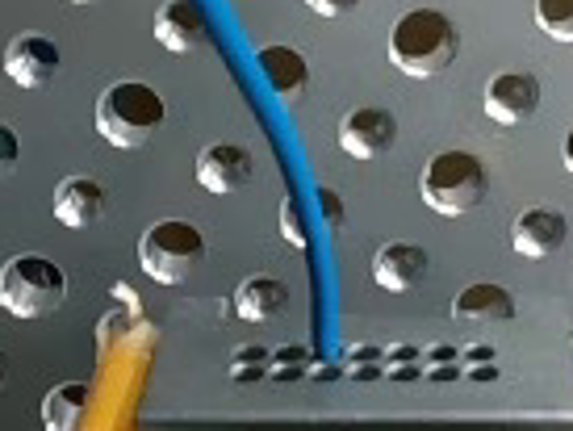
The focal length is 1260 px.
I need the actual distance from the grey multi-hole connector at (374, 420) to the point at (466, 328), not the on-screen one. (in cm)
About 2 centimeters, straight-line.
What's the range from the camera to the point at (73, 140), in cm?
The point at (73, 140) sits about 17 centimeters away.
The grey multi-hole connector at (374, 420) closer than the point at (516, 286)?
yes
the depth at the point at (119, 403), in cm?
Looks like 12 centimeters.
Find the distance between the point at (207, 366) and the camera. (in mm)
Roughly 122 millimeters from the viewpoint.
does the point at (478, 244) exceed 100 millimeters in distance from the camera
yes
